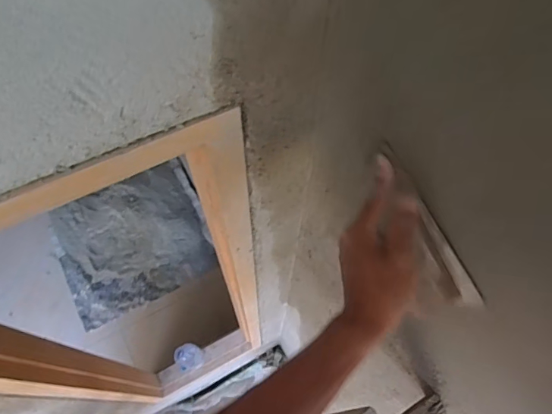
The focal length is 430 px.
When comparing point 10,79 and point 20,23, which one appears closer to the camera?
point 20,23

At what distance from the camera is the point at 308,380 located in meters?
0.342

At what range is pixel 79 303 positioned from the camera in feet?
8.071

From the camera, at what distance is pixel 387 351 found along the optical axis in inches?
25.49

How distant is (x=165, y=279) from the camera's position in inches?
97.39

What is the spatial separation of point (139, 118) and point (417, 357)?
43.5cm

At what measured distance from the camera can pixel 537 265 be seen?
0.309 metres

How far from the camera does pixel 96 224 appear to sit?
2.563 metres

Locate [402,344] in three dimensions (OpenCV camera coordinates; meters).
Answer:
(0.171, 0.186, 0.582)

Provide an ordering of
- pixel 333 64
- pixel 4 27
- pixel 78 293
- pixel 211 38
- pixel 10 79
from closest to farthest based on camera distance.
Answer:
pixel 4 27 < pixel 10 79 < pixel 211 38 < pixel 333 64 < pixel 78 293

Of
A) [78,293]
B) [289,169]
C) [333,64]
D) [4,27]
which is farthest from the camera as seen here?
[78,293]

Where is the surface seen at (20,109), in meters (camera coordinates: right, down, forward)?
(-0.174, -0.067, 0.300)

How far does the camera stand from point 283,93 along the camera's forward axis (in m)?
0.427

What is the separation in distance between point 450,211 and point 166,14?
0.260 m

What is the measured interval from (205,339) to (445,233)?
2370 mm

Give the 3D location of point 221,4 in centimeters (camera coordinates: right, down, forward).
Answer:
(-3.9, -14.5, 31.0)

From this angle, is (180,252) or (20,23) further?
(180,252)

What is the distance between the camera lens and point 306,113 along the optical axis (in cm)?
48.0

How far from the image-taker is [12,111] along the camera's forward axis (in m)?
0.298

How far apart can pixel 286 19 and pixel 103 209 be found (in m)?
2.453

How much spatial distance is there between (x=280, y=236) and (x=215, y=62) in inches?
18.16

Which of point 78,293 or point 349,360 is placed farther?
point 78,293
